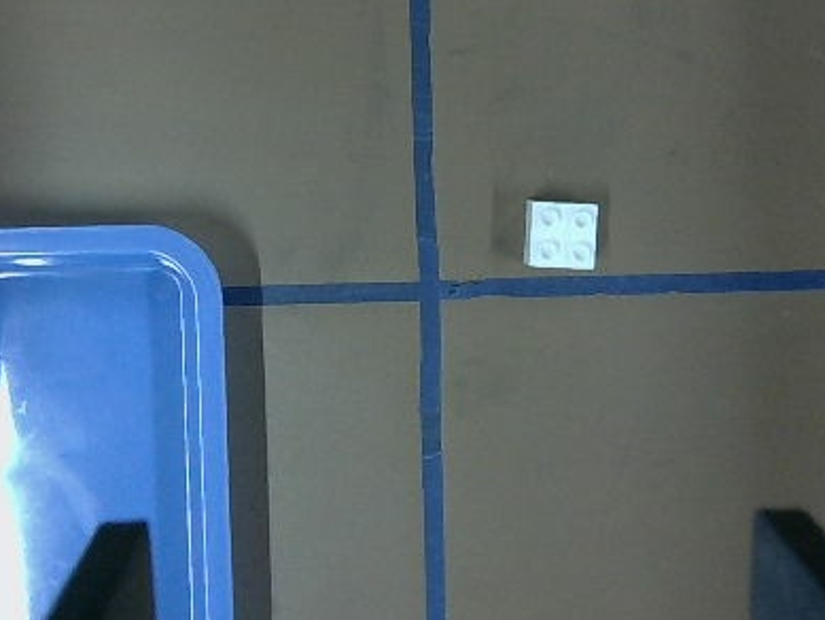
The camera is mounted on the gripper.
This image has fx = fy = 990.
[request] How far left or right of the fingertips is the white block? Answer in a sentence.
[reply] That's 7.8 centimeters to the right.
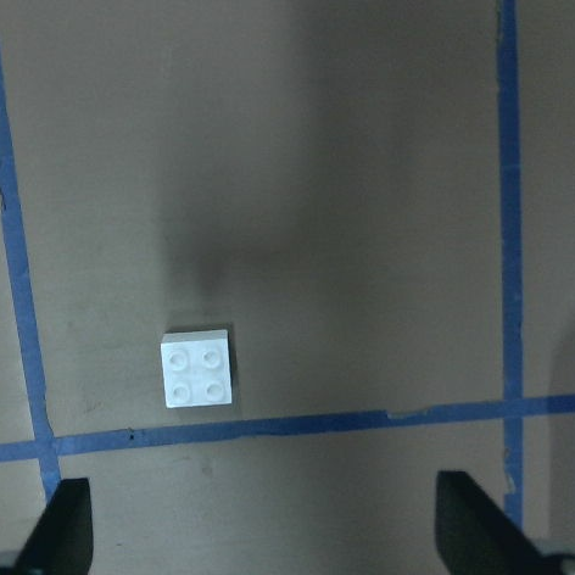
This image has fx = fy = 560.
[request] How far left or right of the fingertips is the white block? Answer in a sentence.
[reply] That's 2.2 centimeters to the left.
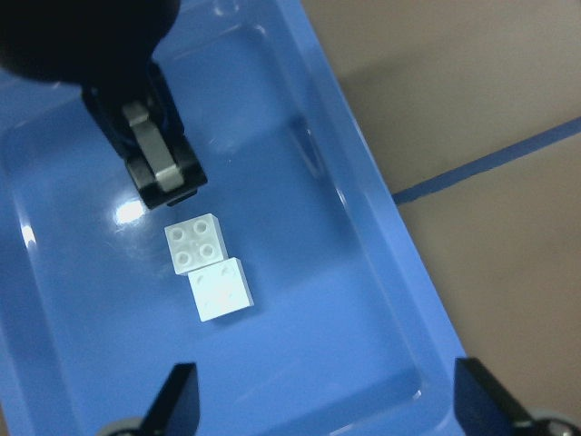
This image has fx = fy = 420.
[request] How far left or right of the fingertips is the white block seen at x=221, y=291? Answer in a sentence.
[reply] That's 5.6 centimeters to the left.
